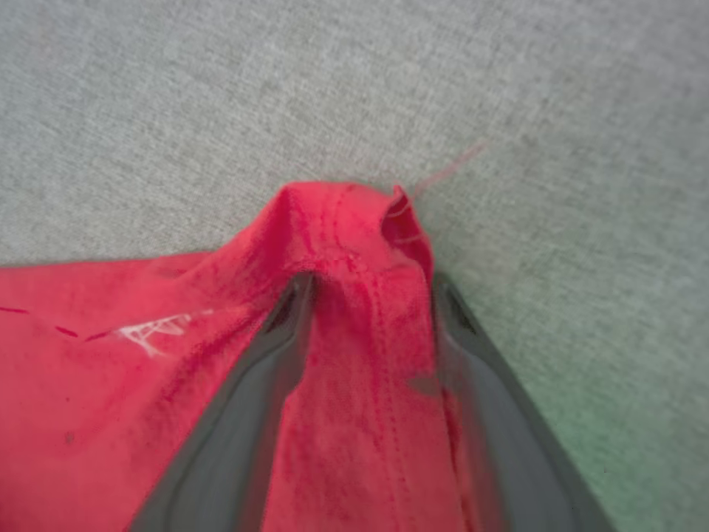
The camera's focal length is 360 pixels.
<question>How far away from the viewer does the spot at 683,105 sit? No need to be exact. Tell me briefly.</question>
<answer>Maybe 7 centimetres.</answer>
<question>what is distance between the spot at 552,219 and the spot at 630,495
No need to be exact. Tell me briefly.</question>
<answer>Best guess: 7 centimetres.</answer>
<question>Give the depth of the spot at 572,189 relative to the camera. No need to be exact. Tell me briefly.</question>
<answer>Estimated at 8 centimetres.</answer>
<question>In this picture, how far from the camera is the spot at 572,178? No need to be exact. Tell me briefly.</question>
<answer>The depth is 8 centimetres.</answer>
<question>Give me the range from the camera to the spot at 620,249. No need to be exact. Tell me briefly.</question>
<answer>Close to 7 centimetres.</answer>
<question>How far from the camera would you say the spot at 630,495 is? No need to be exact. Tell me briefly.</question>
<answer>The spot at 630,495 sits about 8 centimetres away.</answer>
